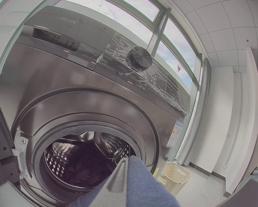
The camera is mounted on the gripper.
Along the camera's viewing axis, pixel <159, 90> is 0.233 meters out.
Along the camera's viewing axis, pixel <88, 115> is 0.172 meters out.
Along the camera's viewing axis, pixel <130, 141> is 0.217 meters out.
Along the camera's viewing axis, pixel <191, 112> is 1.721 meters out.
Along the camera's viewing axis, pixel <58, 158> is 0.347 meters out.
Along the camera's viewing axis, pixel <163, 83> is 0.241 meters out.
